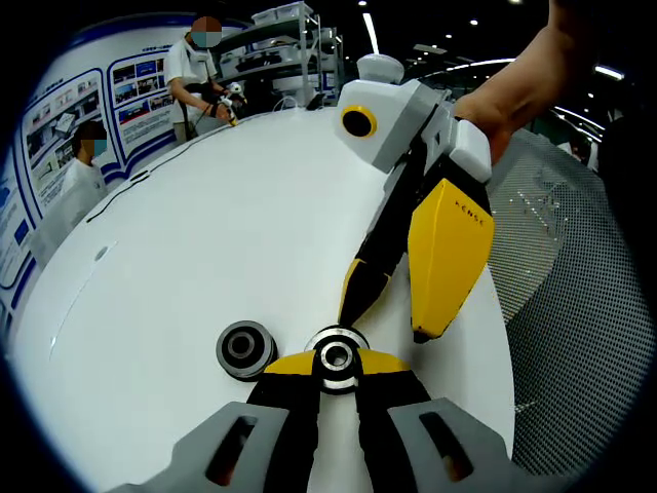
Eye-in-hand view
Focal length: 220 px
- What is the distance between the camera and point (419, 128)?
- 119 millimetres
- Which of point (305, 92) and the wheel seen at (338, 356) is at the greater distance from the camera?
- point (305, 92)
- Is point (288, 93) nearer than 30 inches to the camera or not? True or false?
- false
